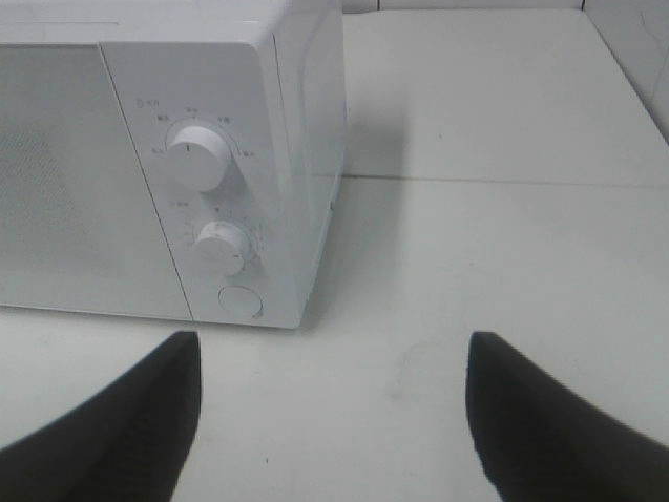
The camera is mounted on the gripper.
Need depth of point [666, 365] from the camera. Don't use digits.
Four hundred eleven millimetres
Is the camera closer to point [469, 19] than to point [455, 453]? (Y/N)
N
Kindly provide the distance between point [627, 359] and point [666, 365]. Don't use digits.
Twenty-eight millimetres
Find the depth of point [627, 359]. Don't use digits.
Four hundred sixteen millimetres
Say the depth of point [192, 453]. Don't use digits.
Three hundred eighty-one millimetres
